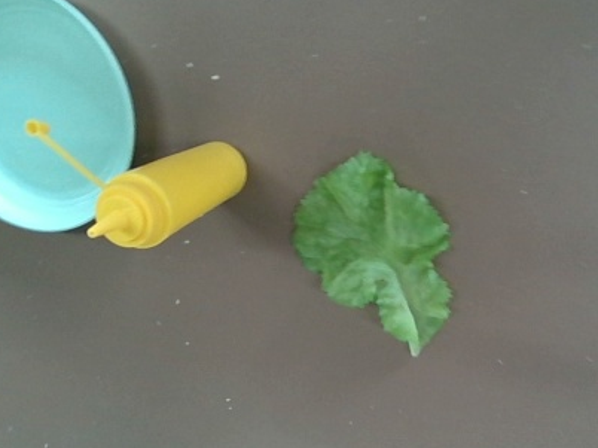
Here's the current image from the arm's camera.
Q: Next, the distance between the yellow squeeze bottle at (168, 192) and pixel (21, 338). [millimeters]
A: 346 mm
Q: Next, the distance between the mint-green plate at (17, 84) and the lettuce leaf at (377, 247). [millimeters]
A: 335 mm
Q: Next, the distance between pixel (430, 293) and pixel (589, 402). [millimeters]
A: 163 mm
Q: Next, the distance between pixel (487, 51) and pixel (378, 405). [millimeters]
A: 309 mm
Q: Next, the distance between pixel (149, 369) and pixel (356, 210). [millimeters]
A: 270 mm
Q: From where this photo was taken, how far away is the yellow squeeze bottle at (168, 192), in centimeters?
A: 36.1 cm
